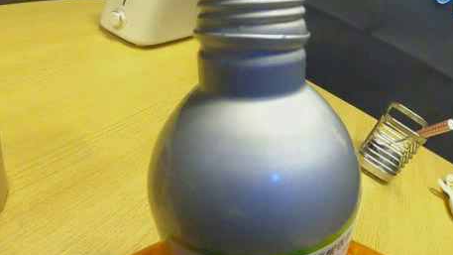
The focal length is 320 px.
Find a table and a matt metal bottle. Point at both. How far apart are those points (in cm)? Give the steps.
Table: pixel (64, 69), depth ≈ 42.6 cm
Matt metal bottle: pixel (256, 169), depth ≈ 7.4 cm
Offset across the image ≈ 30.9 cm
Depth offset = 42.6 - 7.4 = 35.2 cm
Distance = √(offset across the image² + depth offset²) = √(30.9² + 35.2²) = 46.8 cm
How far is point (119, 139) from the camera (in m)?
0.332
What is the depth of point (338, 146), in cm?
8.5
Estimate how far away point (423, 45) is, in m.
0.691
